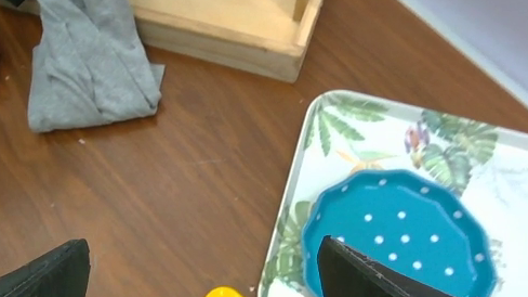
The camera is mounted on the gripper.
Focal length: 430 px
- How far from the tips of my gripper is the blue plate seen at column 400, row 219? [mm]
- 383 millimeters
